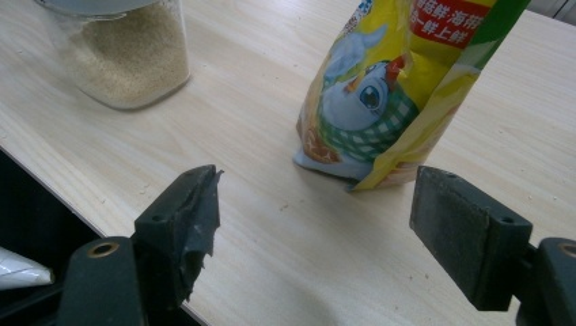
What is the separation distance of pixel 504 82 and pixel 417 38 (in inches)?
10.98

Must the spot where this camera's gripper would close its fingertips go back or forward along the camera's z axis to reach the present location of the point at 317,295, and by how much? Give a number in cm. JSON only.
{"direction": "forward", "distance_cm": 3.1}

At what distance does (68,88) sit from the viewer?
0.212 metres

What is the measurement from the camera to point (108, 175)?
171 mm

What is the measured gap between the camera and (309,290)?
0.473 ft

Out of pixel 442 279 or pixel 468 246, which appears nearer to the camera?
pixel 468 246

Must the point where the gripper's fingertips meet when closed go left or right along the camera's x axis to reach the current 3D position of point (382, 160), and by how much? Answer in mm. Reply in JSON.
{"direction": "right", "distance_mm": 35}

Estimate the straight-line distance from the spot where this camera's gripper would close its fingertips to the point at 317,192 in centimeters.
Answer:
7.1

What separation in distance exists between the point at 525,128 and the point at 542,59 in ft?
0.518

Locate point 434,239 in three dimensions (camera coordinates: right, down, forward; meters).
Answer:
(0.044, 0.023, 0.089)

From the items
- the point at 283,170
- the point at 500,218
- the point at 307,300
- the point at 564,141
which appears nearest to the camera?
the point at 500,218

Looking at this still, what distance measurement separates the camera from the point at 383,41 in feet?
0.404

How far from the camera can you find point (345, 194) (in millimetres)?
183

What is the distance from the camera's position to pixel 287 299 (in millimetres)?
140

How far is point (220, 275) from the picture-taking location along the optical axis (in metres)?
0.143

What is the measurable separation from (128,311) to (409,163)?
0.428 feet

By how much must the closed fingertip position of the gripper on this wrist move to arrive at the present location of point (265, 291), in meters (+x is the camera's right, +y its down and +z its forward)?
(-0.019, 0.055, 0.029)

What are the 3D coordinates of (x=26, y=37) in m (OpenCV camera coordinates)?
(-0.218, -0.105, 0.245)

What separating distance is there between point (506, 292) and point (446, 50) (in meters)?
0.066

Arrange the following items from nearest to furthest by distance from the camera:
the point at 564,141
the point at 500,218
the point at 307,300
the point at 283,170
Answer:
the point at 500,218, the point at 307,300, the point at 283,170, the point at 564,141

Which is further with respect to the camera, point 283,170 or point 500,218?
point 283,170

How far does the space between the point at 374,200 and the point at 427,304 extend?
0.205ft

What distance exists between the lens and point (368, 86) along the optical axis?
4.58 inches

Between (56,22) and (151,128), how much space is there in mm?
75

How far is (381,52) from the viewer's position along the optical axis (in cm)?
12.1

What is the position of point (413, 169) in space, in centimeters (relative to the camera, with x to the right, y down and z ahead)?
(6.6, 0.3, 15.4)
